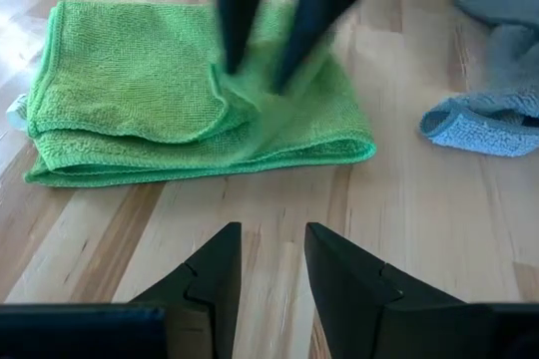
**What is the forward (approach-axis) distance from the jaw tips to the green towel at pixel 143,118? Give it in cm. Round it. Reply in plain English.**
The remaining forward travel before the fingers are even with the green towel at pixel 143,118 is 7 cm.

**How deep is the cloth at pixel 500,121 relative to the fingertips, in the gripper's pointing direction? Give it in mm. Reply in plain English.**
The forward distance from the fingertips along the tool axis to the cloth at pixel 500,121 is 95 mm.

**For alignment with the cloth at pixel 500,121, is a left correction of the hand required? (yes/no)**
No

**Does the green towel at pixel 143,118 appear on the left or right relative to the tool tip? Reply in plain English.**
In the photo, the green towel at pixel 143,118 is found to the left of the gripper.

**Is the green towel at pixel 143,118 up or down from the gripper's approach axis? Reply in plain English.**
In the tool frame, the vertical direction toward the green towel at pixel 143,118 is up.

